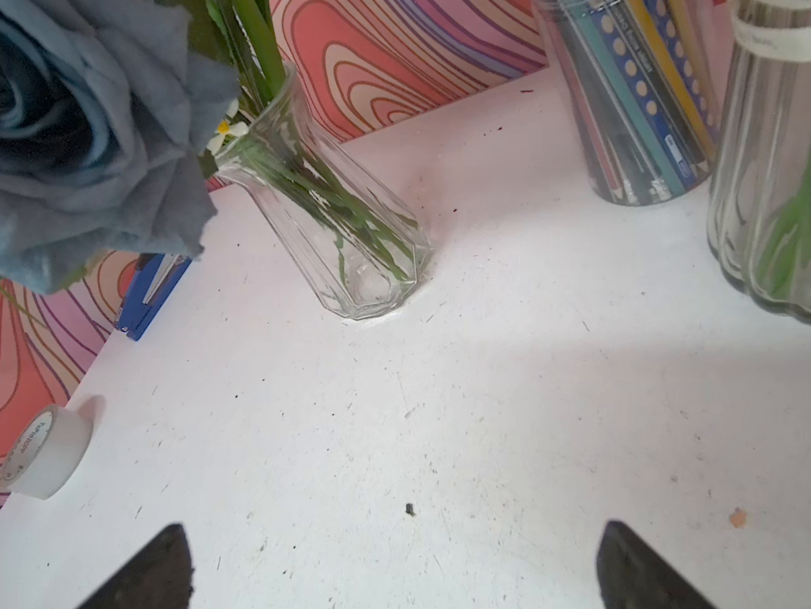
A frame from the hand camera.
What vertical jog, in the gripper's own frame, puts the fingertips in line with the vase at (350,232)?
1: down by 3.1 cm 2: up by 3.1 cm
1
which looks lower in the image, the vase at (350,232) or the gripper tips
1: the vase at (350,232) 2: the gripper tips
2
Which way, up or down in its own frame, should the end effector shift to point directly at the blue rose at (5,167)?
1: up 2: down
1
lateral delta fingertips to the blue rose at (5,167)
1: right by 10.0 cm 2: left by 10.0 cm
2
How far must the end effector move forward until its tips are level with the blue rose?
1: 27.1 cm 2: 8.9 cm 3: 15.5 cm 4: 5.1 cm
4
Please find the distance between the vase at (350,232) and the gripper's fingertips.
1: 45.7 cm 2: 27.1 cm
2
